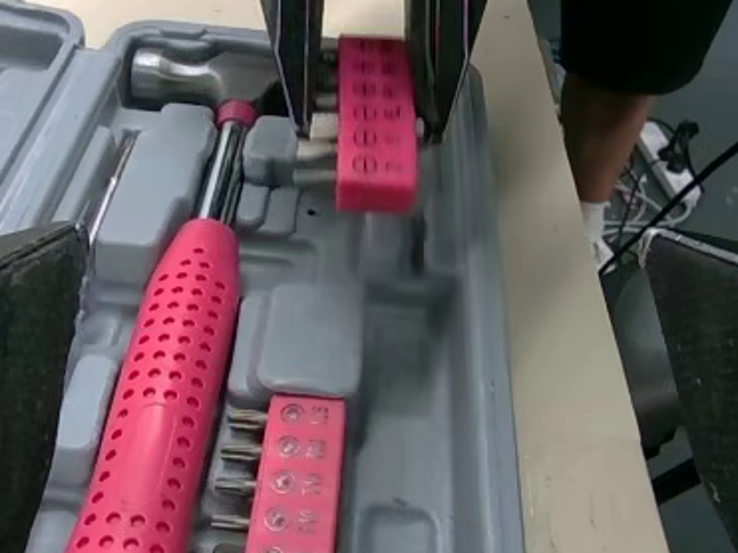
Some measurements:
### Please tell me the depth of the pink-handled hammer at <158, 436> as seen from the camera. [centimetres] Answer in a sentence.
The camera's distance to the pink-handled hammer at <158, 436> comes out to 15.5 cm.

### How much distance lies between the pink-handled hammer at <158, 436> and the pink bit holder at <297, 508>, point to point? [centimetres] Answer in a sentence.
The estimated distance from the pink bit holder at <297, 508> to the pink-handled hammer at <158, 436> is 3.2 cm.

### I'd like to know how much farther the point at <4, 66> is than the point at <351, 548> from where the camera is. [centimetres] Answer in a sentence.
Compared with the point at <351, 548>, the point at <4, 66> is farther from the lens by 9.8 cm.

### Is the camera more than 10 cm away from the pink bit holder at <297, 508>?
Yep.

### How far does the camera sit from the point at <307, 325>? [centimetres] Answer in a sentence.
The point at <307, 325> is at a depth of 17.5 cm.

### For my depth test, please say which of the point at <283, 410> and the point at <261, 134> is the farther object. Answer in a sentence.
Between the point at <283, 410> and the point at <261, 134>, the greater distance from the camera belongs to the point at <261, 134>.

